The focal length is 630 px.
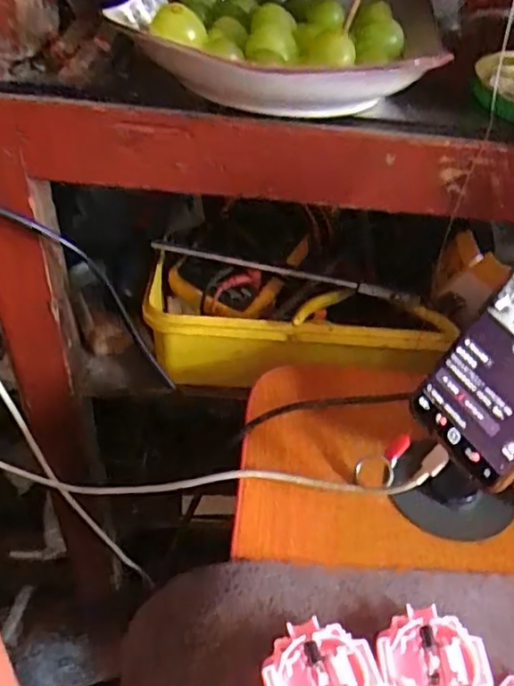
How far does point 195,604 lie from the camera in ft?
1.07

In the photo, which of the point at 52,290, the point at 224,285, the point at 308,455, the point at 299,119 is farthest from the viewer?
the point at 224,285

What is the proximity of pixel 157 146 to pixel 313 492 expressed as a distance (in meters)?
0.23

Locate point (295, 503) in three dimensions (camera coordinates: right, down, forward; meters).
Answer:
(0.024, 0.099, 0.378)

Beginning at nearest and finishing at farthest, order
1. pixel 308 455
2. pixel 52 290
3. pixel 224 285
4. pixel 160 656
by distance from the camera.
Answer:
pixel 160 656
pixel 308 455
pixel 52 290
pixel 224 285

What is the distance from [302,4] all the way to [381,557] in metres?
0.36

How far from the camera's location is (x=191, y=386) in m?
0.54

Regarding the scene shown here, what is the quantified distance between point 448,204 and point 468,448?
16.1cm

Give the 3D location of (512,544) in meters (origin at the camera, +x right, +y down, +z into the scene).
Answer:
(0.155, 0.122, 0.360)

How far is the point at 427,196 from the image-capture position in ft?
1.31

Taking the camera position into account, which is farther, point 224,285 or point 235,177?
point 224,285

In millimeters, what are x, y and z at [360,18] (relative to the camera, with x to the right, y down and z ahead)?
(66, -202, 411)

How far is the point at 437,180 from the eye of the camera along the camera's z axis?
0.39 meters

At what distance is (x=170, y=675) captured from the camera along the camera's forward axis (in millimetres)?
301

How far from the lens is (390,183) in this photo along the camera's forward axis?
397mm

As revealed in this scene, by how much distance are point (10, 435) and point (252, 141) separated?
1.582 feet

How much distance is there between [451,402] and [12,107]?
0.30 metres

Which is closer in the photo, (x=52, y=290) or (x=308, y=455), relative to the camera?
(x=308, y=455)

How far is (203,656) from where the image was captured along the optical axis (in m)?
0.30

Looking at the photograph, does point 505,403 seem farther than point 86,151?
No

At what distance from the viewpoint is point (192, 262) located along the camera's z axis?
553mm

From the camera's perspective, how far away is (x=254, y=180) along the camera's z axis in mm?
396

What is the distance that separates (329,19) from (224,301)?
0.23m
